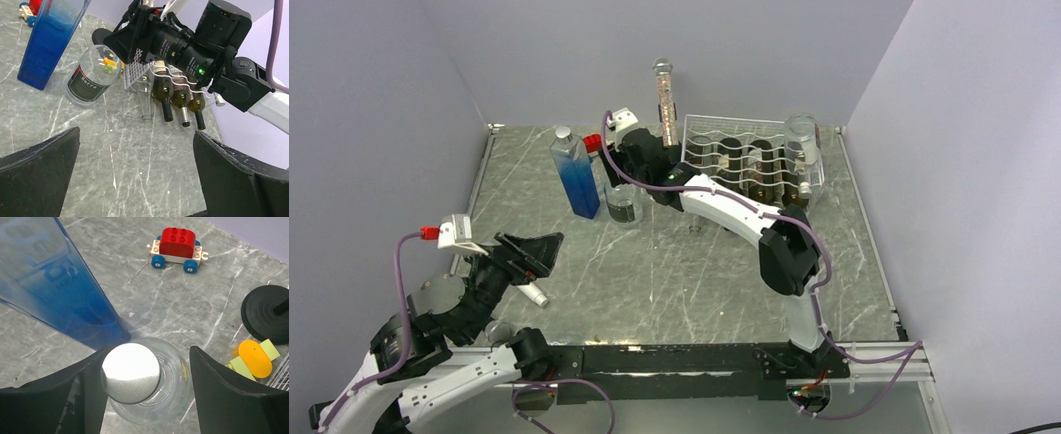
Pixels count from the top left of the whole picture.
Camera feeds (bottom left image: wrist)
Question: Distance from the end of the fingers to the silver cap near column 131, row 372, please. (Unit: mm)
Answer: Approximately 46 mm

